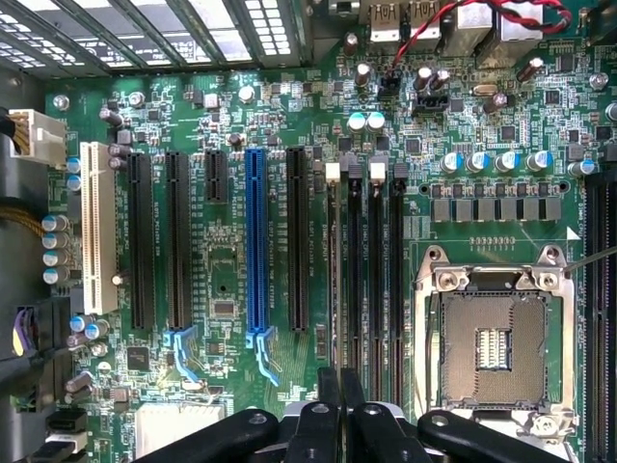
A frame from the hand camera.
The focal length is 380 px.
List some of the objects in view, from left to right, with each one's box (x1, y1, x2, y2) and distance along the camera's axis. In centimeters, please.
cylindrical capacitor: [41, 232, 69, 250], 19.4 cm
cylindrical capacitor: [42, 249, 69, 267], 19.5 cm
cylindrical capacitor: [42, 266, 70, 285], 19.7 cm
cylindrical capacitor: [69, 314, 95, 333], 19.5 cm
white PCI slot: [80, 142, 119, 315], 18.6 cm
cylindrical capacitor: [84, 319, 109, 340], 19.5 cm
cylindrical capacitor: [99, 108, 123, 127], 18.8 cm
black PCIe slot: [127, 153, 155, 329], 19.0 cm
black PCIe slot: [165, 152, 192, 331], 18.9 cm
black RAM slot: [286, 148, 308, 332], 18.5 cm
cylindrical capacitor: [355, 63, 371, 87], 17.7 cm
cylindrical capacitor: [366, 112, 386, 133], 18.2 cm
cylindrical capacitor: [414, 67, 433, 92], 17.5 cm
cylindrical capacitor: [440, 152, 463, 174], 18.0 cm
cylindrical capacitor: [466, 151, 489, 173], 17.9 cm
cylindrical capacitor: [483, 93, 507, 114], 17.4 cm
cylindrical capacitor: [495, 150, 520, 173], 17.7 cm
cylindrical capacitor: [516, 57, 544, 83], 17.6 cm
cylindrical capacitor: [525, 150, 553, 172], 17.6 cm
cylindrical capacitor: [568, 159, 596, 177], 17.4 cm

